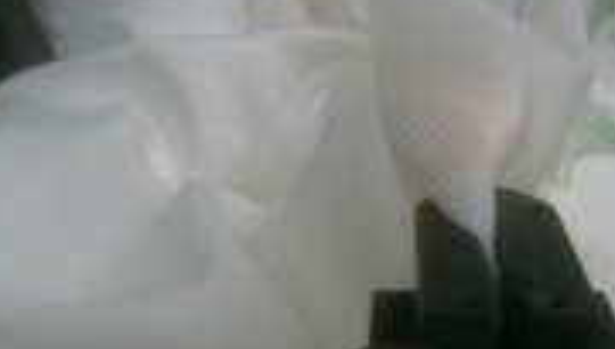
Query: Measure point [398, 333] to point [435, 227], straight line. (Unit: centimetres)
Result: roughly 2.1 cm
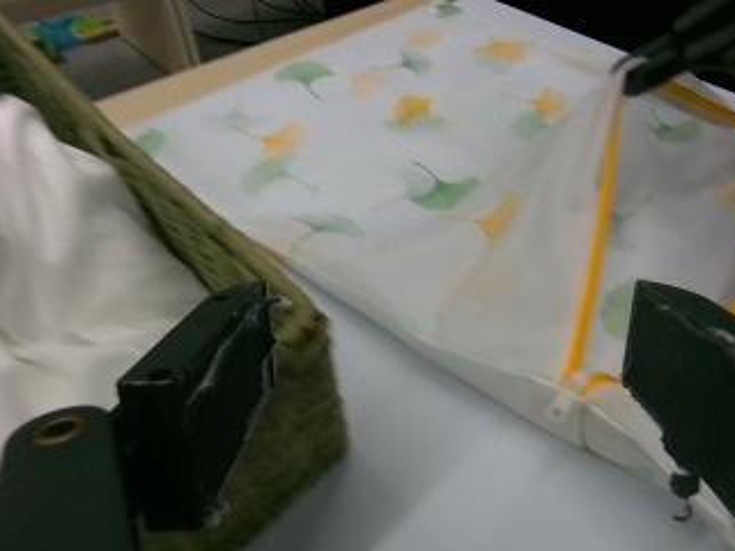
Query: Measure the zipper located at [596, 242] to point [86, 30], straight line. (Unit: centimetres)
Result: roughly 266.7 cm
